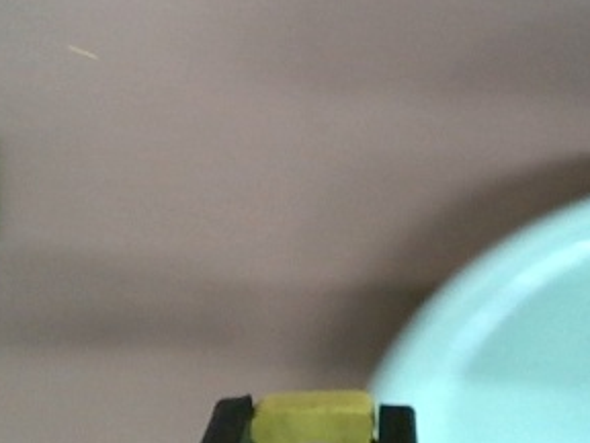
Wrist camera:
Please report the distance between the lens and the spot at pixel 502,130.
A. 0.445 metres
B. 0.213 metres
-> B
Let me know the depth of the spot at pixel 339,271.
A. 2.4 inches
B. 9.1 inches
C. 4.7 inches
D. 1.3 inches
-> B
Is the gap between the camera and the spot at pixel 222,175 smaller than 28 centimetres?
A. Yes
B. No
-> A
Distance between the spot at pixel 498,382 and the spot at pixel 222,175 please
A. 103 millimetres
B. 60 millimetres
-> A
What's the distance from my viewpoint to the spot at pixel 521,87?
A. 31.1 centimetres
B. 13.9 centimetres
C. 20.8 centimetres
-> C
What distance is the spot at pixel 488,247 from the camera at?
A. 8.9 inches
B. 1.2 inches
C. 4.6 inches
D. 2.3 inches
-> A
